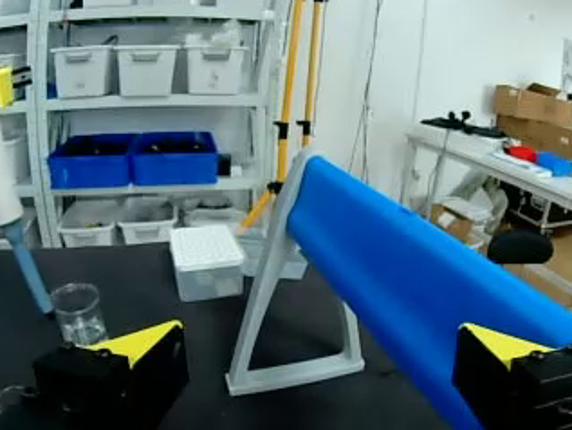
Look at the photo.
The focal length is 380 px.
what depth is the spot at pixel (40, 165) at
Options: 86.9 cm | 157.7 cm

157.7 cm

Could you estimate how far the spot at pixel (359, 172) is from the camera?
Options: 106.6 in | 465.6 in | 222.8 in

106.6 in

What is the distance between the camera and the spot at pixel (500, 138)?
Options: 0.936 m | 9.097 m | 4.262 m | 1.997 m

1.997 m

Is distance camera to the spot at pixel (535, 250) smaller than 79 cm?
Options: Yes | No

No

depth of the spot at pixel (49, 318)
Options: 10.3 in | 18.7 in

18.7 in

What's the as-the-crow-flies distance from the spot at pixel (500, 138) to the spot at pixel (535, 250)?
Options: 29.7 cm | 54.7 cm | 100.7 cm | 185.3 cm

100.7 cm

